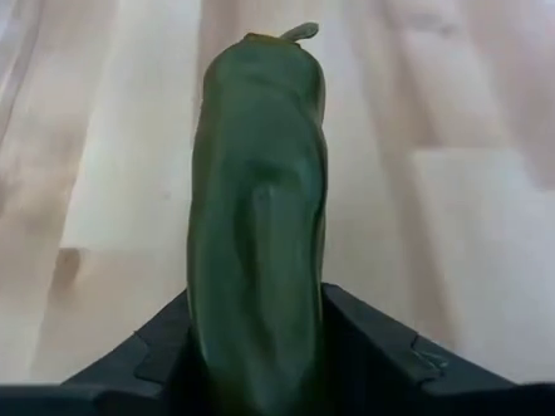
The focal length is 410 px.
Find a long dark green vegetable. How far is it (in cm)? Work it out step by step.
Location: (255, 239)
Opposite edges: (188, 241), (322, 237)
Size in pixels = sqrt((322 - 188)**2 + (241 - 237)**2) = 134 px
Actual size ~ 2.8 cm
Depth = focal length * actual size / size in pixels = 410 * 2.8 / 134 = 8.6 cm
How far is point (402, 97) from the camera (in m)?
0.18
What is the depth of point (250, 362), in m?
0.07
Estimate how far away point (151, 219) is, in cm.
15.0
